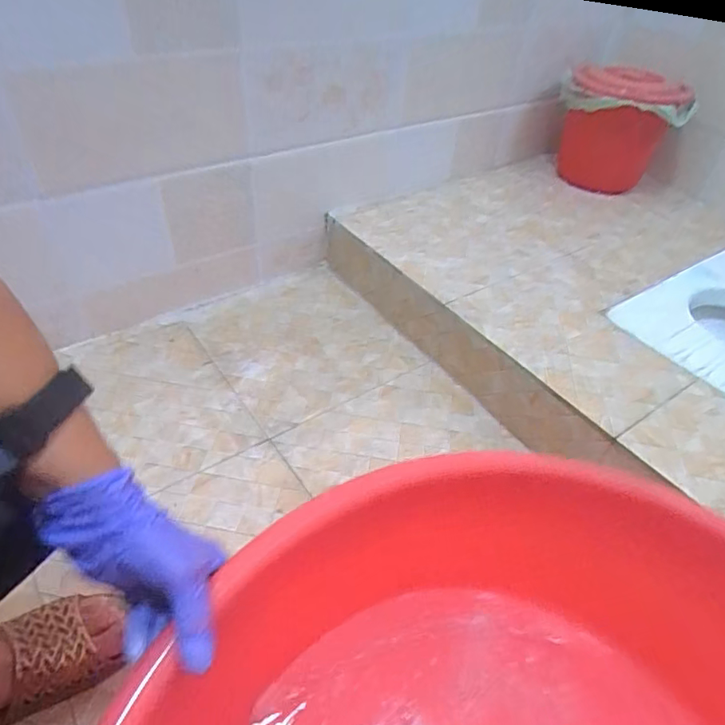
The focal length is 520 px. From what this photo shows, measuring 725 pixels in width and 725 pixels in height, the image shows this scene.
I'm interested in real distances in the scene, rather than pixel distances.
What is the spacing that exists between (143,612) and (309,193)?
28.50 inches

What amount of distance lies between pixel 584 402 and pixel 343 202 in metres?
0.551

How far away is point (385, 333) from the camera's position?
87.2 cm

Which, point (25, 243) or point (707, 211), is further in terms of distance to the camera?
point (707, 211)

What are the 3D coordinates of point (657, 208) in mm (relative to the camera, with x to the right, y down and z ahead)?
(584, -304, 1029)

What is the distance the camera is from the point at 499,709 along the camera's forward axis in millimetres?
476

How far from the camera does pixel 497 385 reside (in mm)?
733

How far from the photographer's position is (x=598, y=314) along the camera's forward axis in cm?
76.7

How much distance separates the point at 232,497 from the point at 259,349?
0.881 ft

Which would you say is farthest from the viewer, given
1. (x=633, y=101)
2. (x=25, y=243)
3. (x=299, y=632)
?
(x=633, y=101)

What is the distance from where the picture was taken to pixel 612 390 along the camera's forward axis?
0.657m

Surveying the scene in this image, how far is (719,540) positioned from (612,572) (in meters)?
0.096

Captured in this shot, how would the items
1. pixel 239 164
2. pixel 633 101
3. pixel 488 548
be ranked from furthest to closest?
pixel 633 101, pixel 239 164, pixel 488 548

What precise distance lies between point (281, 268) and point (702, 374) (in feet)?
2.195

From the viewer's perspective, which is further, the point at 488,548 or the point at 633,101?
the point at 633,101

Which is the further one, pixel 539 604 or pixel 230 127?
pixel 230 127

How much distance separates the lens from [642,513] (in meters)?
0.459

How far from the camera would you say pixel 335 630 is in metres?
0.496

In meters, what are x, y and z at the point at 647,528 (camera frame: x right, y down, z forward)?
(0.255, 0.149, 0.465)

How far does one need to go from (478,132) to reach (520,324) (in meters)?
0.501

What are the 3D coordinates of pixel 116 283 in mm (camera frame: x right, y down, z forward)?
(-358, -116, 759)

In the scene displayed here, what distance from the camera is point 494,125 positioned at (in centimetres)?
104.6

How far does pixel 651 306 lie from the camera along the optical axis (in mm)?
784
